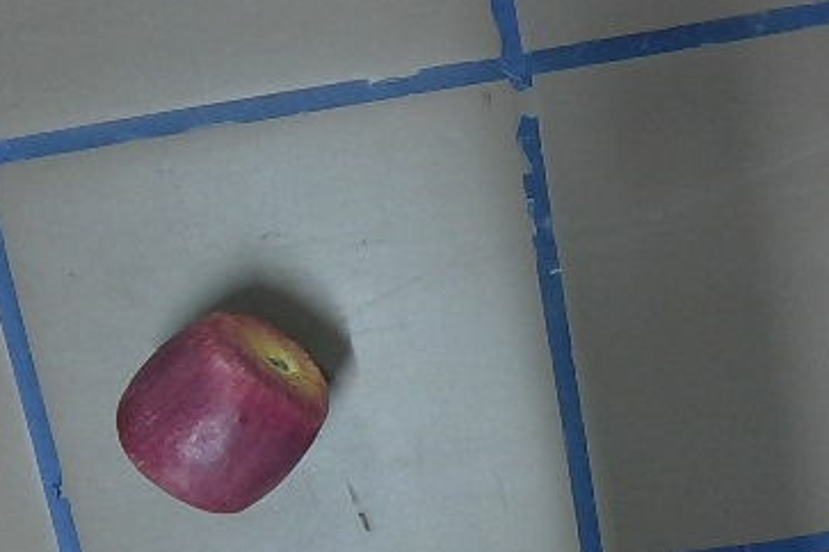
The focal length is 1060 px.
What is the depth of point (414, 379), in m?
0.480
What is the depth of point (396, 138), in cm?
45.7
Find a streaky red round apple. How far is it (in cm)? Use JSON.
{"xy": [220, 414], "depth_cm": 42.9}
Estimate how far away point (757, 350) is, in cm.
47.6
